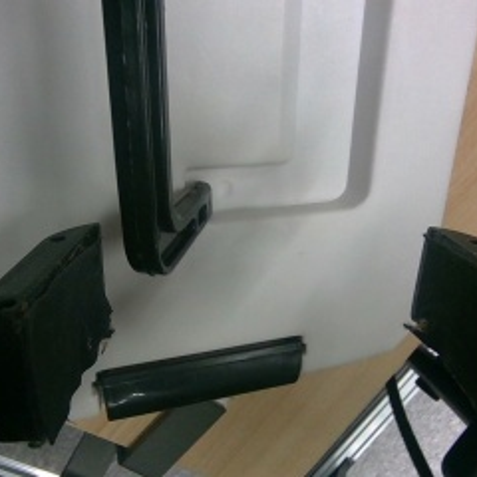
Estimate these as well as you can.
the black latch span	6.6 cm
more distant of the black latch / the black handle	the black latch
